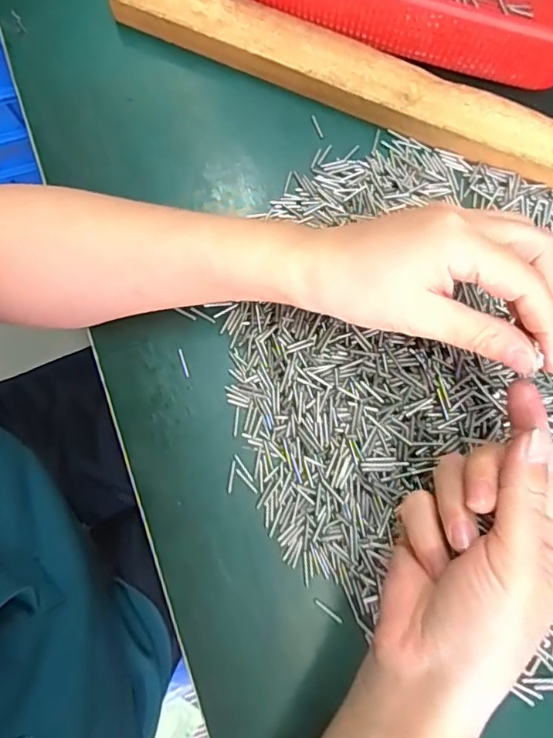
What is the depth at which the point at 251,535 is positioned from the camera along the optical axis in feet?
1.049

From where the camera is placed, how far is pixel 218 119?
0.359m

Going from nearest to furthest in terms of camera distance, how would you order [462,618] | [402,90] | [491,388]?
1. [462,618]
2. [491,388]
3. [402,90]

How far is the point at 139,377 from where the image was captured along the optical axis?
0.330m

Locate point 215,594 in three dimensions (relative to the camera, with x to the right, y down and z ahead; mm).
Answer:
(-32, 118, 317)

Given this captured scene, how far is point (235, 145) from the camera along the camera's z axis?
35.7 cm

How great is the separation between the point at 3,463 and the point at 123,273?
110 millimetres

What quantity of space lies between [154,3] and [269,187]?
15.1cm

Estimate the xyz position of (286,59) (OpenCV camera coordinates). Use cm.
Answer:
(0.7, -20.9, 33.3)

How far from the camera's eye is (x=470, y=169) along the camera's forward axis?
0.348 meters

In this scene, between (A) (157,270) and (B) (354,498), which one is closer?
(A) (157,270)

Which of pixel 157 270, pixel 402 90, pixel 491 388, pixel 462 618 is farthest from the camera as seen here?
pixel 402 90

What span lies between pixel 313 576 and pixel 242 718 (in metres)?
0.075

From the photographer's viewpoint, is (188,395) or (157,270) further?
(188,395)

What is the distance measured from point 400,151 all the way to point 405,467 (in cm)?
20.5

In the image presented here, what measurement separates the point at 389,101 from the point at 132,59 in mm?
188

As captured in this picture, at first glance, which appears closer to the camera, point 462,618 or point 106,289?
point 462,618

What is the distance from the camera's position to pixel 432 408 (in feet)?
0.986

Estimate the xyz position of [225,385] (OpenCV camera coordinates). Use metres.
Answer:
(-0.030, 0.006, 0.329)

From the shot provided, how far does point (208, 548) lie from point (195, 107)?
286 mm

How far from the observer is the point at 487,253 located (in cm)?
21.9

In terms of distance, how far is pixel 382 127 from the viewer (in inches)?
13.81

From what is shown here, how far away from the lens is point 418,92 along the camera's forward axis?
1.099 feet
